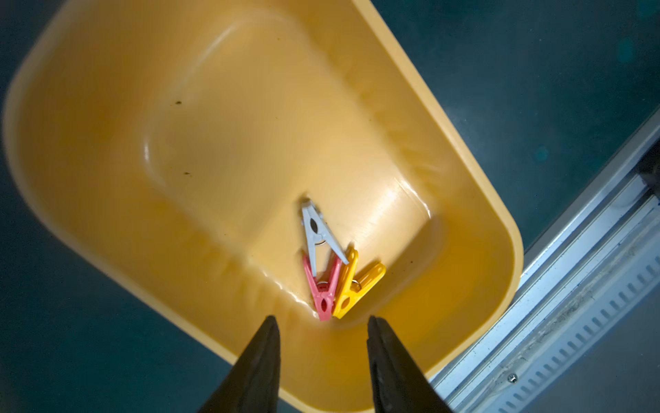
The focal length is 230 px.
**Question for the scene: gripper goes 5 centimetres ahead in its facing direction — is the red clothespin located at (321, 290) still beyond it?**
yes

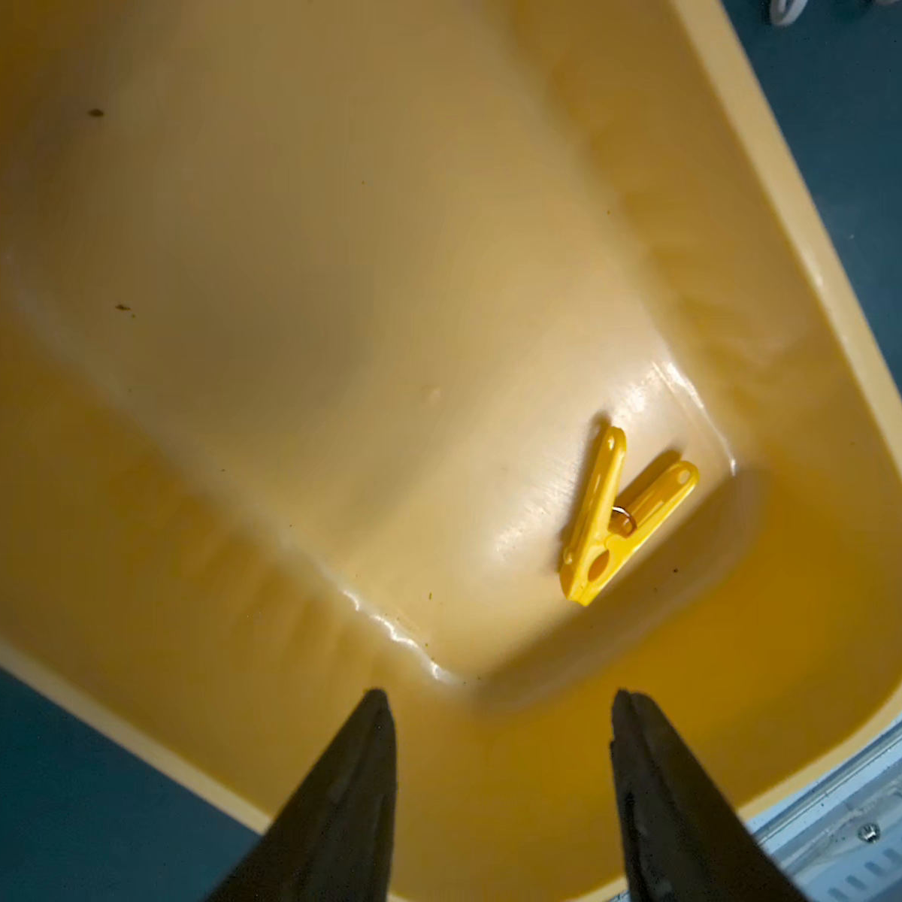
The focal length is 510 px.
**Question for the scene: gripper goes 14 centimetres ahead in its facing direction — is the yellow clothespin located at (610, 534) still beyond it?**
no

